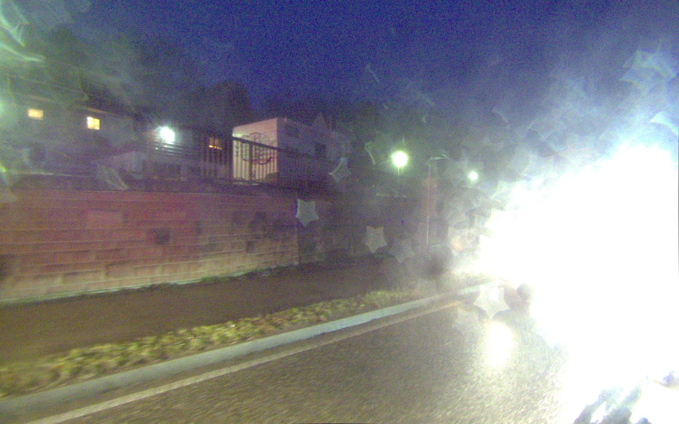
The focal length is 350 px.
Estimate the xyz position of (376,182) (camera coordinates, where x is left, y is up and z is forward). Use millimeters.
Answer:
(-1644, 970, 14071)

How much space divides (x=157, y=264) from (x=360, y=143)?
4594 centimetres

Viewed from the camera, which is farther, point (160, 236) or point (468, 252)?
point (468, 252)

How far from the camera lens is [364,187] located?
518 inches

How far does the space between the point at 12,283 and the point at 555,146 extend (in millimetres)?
31053

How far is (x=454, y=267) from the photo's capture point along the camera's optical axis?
8454 millimetres

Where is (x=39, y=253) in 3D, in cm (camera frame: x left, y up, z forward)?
(425, -63, 505)

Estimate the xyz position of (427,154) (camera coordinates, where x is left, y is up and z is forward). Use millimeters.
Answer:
(-16760, 9207, 63466)

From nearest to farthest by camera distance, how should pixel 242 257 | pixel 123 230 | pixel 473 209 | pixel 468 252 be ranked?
pixel 123 230
pixel 242 257
pixel 468 252
pixel 473 209

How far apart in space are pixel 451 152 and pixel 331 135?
22.9 meters

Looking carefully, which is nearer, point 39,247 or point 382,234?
point 39,247

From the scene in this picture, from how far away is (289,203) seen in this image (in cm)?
887

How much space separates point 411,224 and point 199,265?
11.7 m

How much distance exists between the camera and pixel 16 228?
4.89 m

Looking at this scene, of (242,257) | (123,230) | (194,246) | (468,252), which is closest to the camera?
(123,230)

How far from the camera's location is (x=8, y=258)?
480 cm

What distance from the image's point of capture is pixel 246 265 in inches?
292

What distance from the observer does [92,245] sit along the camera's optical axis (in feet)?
17.8

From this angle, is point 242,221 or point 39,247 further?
point 242,221

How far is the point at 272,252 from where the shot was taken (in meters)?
8.14

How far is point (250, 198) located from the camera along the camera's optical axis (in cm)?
766

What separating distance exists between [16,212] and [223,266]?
321 cm

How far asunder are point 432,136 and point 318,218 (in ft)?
192
